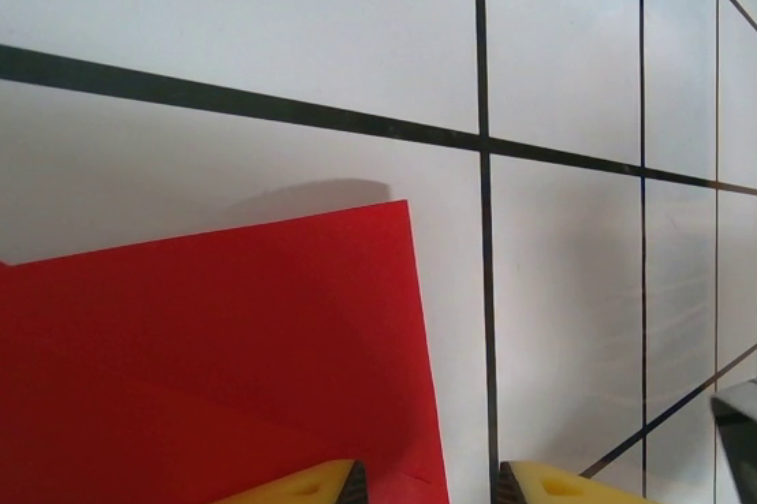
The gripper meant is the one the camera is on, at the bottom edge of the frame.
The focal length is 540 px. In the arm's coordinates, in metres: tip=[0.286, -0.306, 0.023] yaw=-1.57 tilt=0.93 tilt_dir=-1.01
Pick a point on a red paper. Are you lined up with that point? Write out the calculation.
Red paper: at (282, 328)
Going straight down, the gripper lands at: (391, 470)
Error right in the image ≈ -0.023 m
Error up in the image ≈ 0.028 m
Image right, in the arm's axes = (cos(yaw), sin(yaw)) = (cos(-1.57), sin(-1.57)) = (0.001, -1.000)
Image up, in the arm's axes = (-sin(yaw), cos(yaw)) = (1.000, 0.001)
Move = error right · image right + error up · image up = -0.023 · (0.001, -1.000) + 0.028 · (1.000, 0.001) = (0.028, 0.023) m
Goal = tip + move = (0.286, -0.306) + (0.028, 0.023) = (0.314, -0.283) m
Length of the move = √(0.028² + 0.023²) = 0.036 m
Lined up (within 0.02 m)? 0.036 ≥ 0.02, so no
